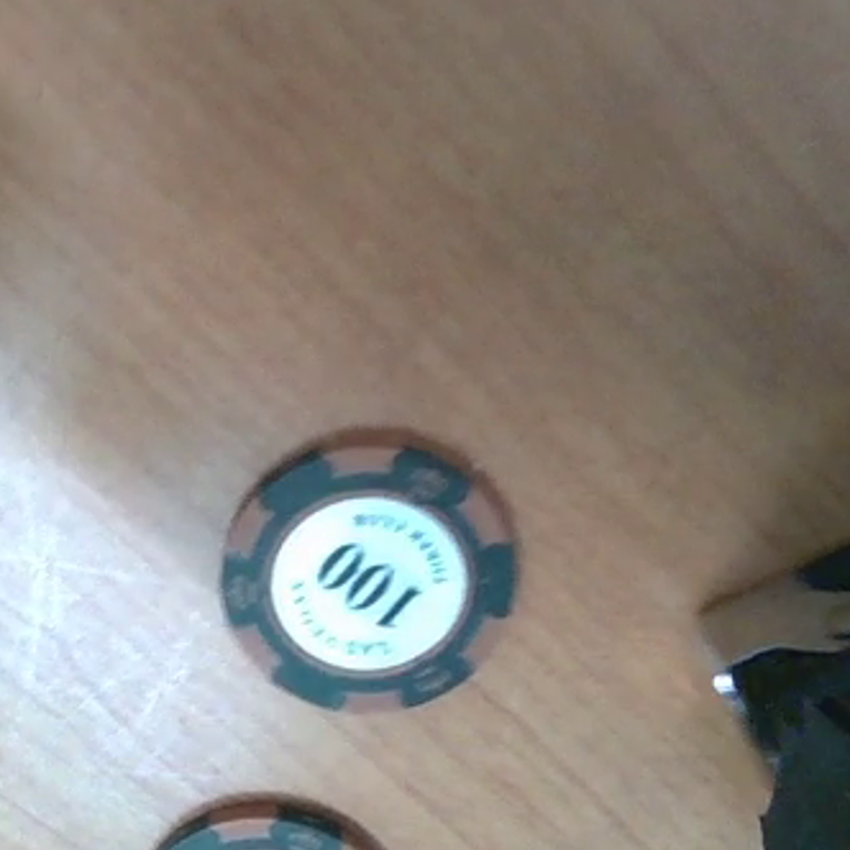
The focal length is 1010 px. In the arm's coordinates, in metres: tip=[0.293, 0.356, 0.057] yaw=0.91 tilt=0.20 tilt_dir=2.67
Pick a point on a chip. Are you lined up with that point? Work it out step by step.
Chip: at (369, 556)
Going straight down, the gripper lands at: (308, 560)
Offset right in the picture ≈ 0.008 m
Offset up in the picture ≈ 0.001 m
Picture right, in the arm's axes = (cos(yaw), sin(yaw)) = (cos(0.91), sin(0.91)) = (0.614, 0.790)
Picture up, in the arm's axes = (-sin(yaw), cos(yaw)) = (-0.790, 0.614)
Move = offset right × picture right + offset up × picture up = 0.008 × (0.614, 0.790) + 0.001 × (-0.790, 0.614) = (0.004, 0.007) m
Target = tip + move = (0.293, 0.356) + (0.004, 0.007) = (0.297, 0.363) m
Distance to move = √(0.004² + 0.007²) = 0.008 m
Lined up (within 0.02 m)? 0.008 < 0.02, so yes
